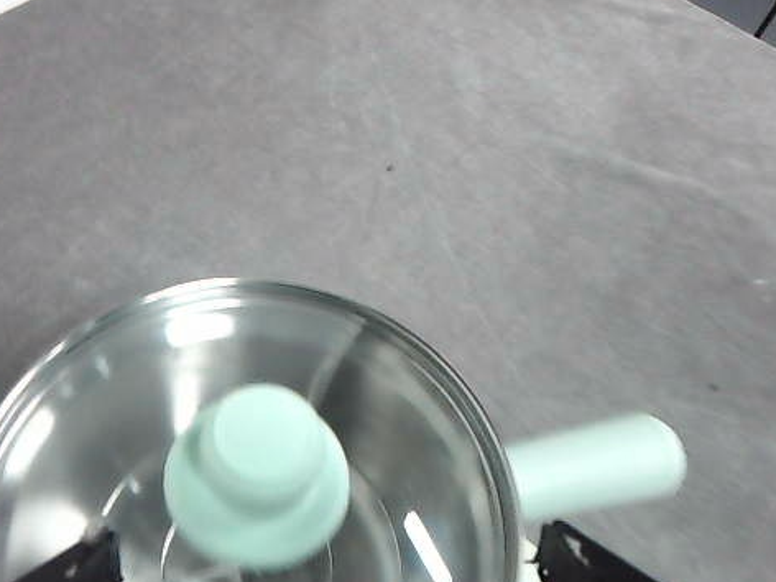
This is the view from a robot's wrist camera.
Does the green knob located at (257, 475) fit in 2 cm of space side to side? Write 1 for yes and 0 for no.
0
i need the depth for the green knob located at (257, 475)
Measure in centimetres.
About 18.1 cm from the camera.
